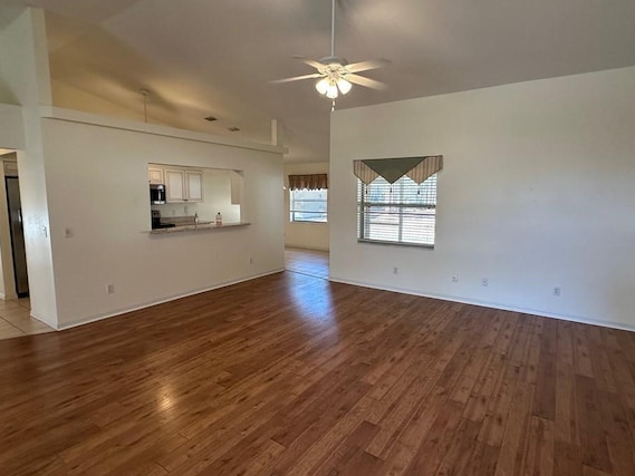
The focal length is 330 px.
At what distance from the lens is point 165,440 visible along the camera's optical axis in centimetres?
216

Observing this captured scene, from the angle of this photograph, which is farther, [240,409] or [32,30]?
[32,30]

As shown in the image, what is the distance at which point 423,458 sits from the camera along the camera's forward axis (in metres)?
1.98

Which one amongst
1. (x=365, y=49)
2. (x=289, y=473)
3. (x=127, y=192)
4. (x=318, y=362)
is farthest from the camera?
(x=127, y=192)

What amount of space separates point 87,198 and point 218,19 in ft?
8.42

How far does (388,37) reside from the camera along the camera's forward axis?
349 centimetres

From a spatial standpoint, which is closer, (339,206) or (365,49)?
(365,49)

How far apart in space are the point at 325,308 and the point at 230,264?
2.15m

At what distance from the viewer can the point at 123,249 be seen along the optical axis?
176 inches

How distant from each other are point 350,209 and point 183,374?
3.67 m

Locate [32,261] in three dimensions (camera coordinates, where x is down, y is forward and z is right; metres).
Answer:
(0.28, 4.24, -3.47)

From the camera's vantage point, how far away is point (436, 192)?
4.85 meters

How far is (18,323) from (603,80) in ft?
24.0

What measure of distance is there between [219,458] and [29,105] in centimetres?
418

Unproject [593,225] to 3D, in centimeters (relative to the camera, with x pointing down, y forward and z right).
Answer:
(-14, 377, 321)

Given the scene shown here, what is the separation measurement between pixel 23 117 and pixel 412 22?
4.35 meters

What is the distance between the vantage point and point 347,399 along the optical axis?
256cm

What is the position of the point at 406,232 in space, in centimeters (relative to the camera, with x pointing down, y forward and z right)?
(-9, 527, 143)

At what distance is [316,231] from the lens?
31.5ft

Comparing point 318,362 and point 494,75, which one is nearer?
point 318,362

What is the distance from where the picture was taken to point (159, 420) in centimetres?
235

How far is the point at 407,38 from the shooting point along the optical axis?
3.48m

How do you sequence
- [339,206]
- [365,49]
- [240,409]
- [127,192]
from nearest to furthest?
[240,409] → [365,49] → [127,192] → [339,206]
